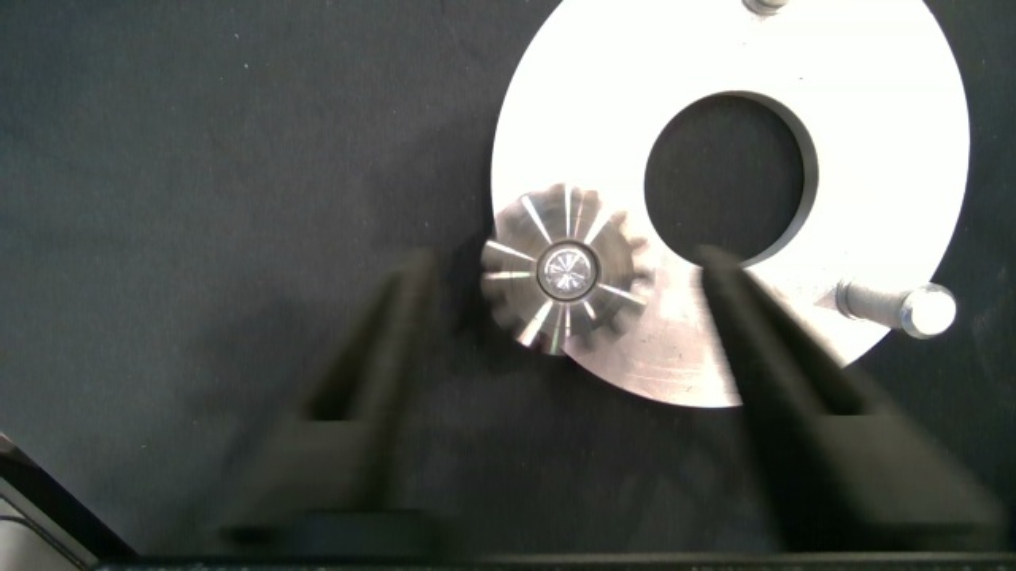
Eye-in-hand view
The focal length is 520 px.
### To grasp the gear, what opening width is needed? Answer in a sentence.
Edge to edge, the gear spans 0.038 meters.

